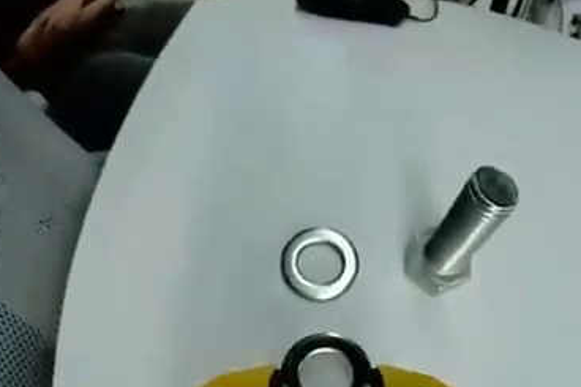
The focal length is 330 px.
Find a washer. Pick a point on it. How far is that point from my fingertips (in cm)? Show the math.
Where the fingertips would meet: pixel (342, 357), depth ≈ 12.8 cm
Washer: pixel (318, 237), depth ≈ 16.3 cm
Ahead = object depth − fingertip depth = 16.3 − 12.8 = 3.5 cm
Right of the fingertips ≈ -1.0 cm
Down from the fingertips ≈ -4.7 cm
Straight-line distance = √(ahead² + right² + down²) = √(3.5² + (-1.0)² + (-4.7)²) = 5.9 cm
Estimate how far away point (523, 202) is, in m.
0.18
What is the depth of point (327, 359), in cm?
13.5
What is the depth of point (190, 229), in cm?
16.7
